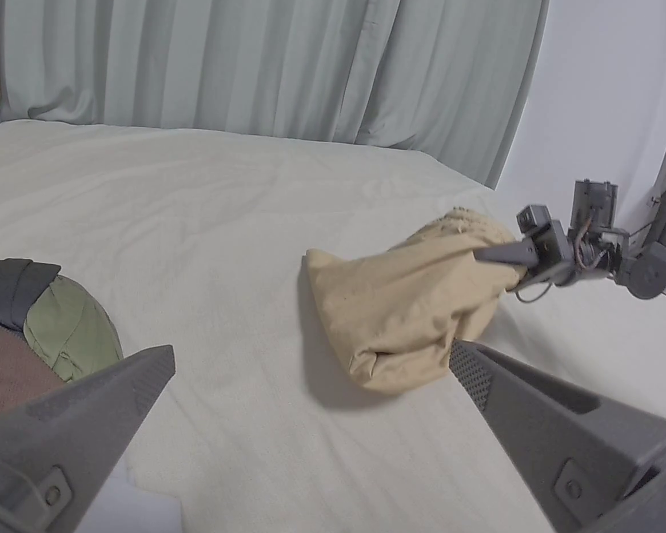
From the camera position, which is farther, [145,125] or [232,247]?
[145,125]

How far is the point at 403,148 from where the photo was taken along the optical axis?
4.870 feet

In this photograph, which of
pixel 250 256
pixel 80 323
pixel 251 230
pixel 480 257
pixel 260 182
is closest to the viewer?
pixel 80 323

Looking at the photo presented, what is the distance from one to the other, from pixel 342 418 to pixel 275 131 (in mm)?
1123

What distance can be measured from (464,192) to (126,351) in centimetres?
111.9

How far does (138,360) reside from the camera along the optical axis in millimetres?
80

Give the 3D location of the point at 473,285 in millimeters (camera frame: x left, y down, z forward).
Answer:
(-137, 22, 282)

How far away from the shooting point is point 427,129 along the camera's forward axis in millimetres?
1483

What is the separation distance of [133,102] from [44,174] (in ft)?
1.847

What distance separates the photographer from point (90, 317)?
0.782ft

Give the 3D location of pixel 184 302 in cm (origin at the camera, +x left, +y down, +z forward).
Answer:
(17.4, 4.8, 33.1)

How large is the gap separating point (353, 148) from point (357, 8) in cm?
61.5

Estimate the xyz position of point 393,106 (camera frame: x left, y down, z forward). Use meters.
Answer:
(-0.307, -0.757, 1.281)

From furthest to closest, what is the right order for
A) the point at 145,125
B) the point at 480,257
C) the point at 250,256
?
the point at 145,125
the point at 250,256
the point at 480,257

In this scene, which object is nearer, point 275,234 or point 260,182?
point 275,234

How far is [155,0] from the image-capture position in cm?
61.0

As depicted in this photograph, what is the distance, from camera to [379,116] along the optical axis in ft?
4.261

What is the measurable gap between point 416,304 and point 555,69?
2.166m

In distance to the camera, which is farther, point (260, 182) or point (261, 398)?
point (260, 182)

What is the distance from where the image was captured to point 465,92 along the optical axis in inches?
56.47

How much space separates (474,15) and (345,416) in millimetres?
1805

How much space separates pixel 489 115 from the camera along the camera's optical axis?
159.0 cm

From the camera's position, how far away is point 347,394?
30.1 centimetres
